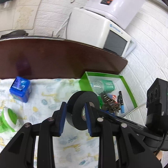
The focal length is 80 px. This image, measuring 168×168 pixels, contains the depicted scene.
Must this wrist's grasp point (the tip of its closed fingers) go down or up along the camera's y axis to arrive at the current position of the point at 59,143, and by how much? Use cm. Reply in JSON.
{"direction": "down", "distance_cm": 13.6}

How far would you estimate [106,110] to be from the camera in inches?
11.03

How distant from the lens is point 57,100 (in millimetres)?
250

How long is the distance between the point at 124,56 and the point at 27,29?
2.444ft

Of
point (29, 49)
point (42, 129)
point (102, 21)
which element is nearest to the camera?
point (42, 129)

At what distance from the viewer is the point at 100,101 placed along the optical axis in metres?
0.302

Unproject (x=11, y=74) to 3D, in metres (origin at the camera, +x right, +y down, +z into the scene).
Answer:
(-0.216, -0.030, 0.162)

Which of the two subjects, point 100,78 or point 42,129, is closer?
point 42,129

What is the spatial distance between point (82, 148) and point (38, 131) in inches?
7.85

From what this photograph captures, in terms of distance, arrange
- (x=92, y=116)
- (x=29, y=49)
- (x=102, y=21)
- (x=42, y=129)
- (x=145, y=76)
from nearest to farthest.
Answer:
(x=42, y=129) < (x=92, y=116) < (x=29, y=49) < (x=102, y=21) < (x=145, y=76)

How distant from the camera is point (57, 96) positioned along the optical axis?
0.256 m

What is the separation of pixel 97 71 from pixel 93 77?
1.35 inches

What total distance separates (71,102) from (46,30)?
0.687 metres

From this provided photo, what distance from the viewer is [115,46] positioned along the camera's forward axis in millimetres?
317

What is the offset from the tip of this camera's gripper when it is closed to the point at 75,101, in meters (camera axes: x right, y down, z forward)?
(-0.003, -0.008, -0.002)

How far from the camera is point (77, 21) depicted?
1.167 ft

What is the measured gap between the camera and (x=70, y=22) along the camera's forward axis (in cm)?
42.9

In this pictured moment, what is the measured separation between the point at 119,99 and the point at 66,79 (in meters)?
0.283

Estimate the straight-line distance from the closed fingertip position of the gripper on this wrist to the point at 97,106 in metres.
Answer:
0.055

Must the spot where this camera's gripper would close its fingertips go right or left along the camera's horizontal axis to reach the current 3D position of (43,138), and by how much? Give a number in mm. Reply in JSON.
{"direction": "left", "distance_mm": 23}

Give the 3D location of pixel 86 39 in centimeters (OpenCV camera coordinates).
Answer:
(1.2, -20.0, 31.8)

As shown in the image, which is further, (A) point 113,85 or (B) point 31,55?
(A) point 113,85

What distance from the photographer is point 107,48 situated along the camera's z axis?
30.0cm

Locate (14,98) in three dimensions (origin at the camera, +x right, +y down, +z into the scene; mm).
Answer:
(-216, 45, 173)

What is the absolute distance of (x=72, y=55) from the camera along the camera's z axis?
0.703ft

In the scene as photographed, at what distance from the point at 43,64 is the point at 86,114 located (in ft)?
0.586

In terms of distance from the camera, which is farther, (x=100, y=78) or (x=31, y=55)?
(x=100, y=78)
